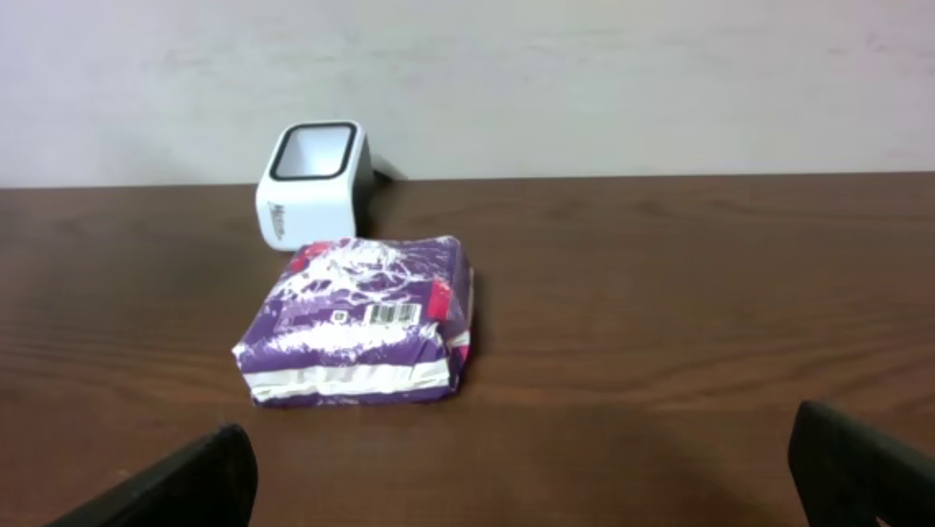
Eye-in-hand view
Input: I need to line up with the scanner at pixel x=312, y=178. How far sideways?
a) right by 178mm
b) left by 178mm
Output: b
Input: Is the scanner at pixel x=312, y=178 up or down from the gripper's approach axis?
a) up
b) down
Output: b
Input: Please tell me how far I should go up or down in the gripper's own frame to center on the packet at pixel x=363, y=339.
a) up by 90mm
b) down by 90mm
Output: b
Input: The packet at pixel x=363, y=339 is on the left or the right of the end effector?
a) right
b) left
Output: b
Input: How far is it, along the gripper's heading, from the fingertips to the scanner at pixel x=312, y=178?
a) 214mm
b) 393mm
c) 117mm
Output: b
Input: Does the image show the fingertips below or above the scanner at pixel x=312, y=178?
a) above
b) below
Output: b
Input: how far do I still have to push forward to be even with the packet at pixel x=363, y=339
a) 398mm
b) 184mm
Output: b
